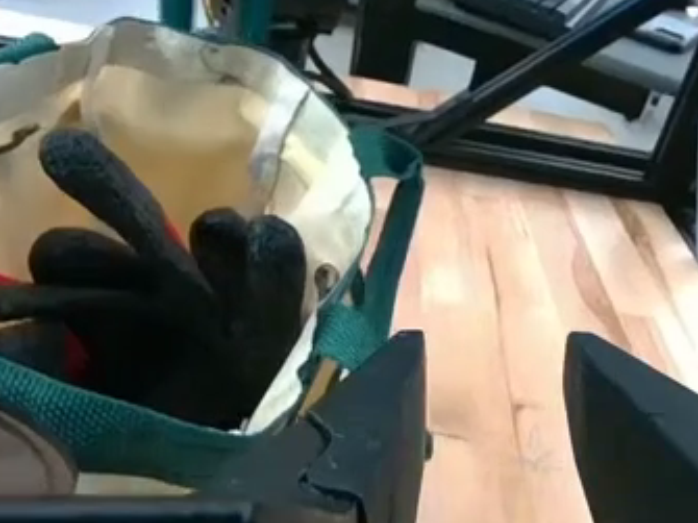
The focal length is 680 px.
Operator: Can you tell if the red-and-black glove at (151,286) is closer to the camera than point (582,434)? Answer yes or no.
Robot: no
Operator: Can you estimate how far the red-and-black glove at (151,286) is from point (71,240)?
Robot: roughly 2.4 centimeters
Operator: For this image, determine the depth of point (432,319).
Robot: roughly 39.9 centimeters
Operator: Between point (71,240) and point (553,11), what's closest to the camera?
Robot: point (71,240)
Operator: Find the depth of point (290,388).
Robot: roughly 16.9 centimeters
